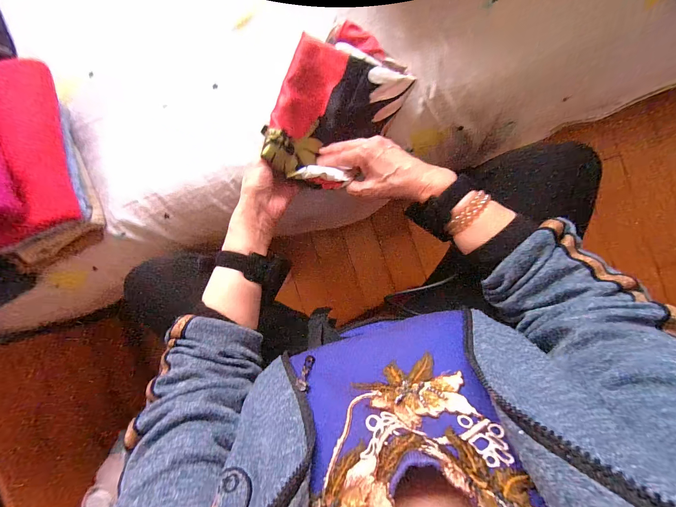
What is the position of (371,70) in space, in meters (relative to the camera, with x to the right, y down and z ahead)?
(0.044, -0.242, 0.393)

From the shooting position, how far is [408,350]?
275mm

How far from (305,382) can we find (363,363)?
0.180 feet

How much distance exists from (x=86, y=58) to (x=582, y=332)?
787mm

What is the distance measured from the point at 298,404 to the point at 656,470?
20.8 centimetres

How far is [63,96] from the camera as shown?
1.628 ft

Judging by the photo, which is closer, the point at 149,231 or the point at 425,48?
the point at 425,48

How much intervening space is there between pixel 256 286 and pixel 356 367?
169 mm

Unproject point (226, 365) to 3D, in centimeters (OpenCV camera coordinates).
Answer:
(-11.7, 11.8, 31.1)

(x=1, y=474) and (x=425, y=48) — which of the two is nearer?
(x=425, y=48)

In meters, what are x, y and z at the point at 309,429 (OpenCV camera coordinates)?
(-0.020, 0.127, 0.213)

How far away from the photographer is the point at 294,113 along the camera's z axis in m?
0.42

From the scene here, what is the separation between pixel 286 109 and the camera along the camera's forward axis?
414mm

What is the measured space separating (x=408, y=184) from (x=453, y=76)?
20.0 centimetres

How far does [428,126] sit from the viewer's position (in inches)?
17.64

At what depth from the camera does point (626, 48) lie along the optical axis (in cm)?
40.8

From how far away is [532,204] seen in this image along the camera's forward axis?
1.462ft

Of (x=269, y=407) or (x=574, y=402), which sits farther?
(x=269, y=407)

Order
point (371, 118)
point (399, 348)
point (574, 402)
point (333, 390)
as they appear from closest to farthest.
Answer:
point (574, 402), point (333, 390), point (399, 348), point (371, 118)

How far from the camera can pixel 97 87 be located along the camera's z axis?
1.634ft

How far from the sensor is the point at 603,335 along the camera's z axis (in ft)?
0.75

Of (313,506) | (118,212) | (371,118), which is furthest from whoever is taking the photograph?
(118,212)

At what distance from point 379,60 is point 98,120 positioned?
0.47 m
